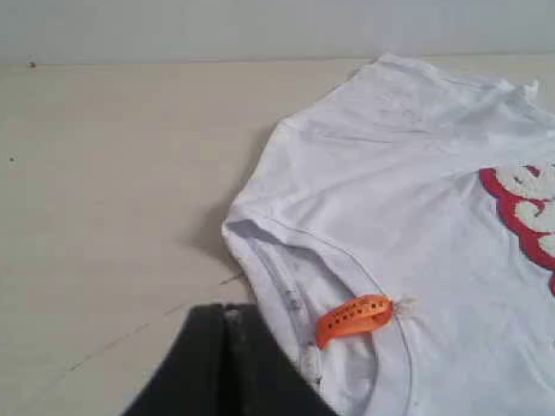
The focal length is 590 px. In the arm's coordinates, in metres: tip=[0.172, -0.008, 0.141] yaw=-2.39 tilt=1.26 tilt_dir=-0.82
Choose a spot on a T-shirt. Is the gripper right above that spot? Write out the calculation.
T-shirt: pixel (436, 230)
Spot straight below the gripper: below the image
Offset right in the image ≈ 0.149 m
Offset up in the image ≈ 0.230 m
Image right, in the arm's axes = (cos(yaw), sin(yaw)) = (cos(-2.39), sin(-2.39)) = (-0.731, -0.683)
Image up, in the arm's axes = (-sin(yaw), cos(yaw)) = (0.683, -0.731)
Move = offset right × image right + offset up × image up = 0.149 × (-0.731, -0.683) + 0.230 × (0.683, -0.731) = (0.048, -0.270) m
Target = tip + move = (0.172, -0.008) + (0.048, -0.270) = (0.220, -0.278) m
Distance to move = √(0.048² + (-0.270)²) = 0.274 m
Lined up (within 0.02 m)? 0.274 ≥ 0.02, so no
